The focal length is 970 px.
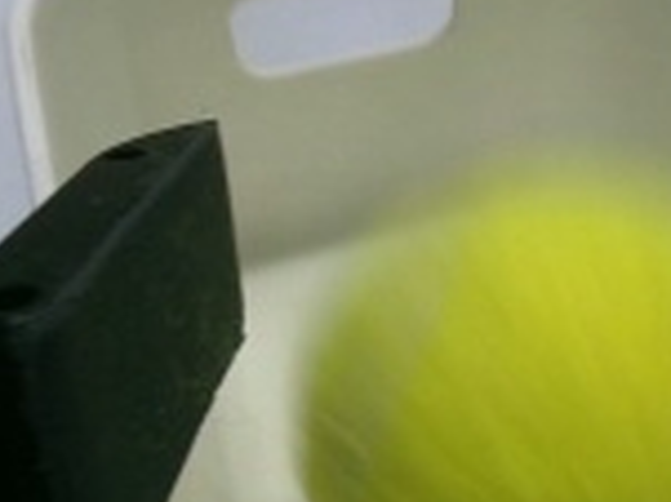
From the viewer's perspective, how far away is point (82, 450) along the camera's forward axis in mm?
80

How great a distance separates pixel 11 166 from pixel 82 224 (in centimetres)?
17.3

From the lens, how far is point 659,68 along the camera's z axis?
0.518 feet

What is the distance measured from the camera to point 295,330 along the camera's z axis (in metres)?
0.224

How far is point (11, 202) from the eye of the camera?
0.811ft

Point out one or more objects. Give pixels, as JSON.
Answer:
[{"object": "yellow tennis ball", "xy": [557, 437]}]

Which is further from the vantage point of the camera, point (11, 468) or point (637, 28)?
point (637, 28)

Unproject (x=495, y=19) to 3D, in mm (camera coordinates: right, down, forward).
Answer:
(30, -43, 179)

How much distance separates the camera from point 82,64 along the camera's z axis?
0.162 m

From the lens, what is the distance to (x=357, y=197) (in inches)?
8.53

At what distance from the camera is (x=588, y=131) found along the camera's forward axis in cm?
18.9

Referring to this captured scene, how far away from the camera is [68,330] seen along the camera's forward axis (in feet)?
0.256

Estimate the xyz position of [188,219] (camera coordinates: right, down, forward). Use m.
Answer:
(-0.014, -0.003, 0.099)

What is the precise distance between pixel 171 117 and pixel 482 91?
0.196 ft
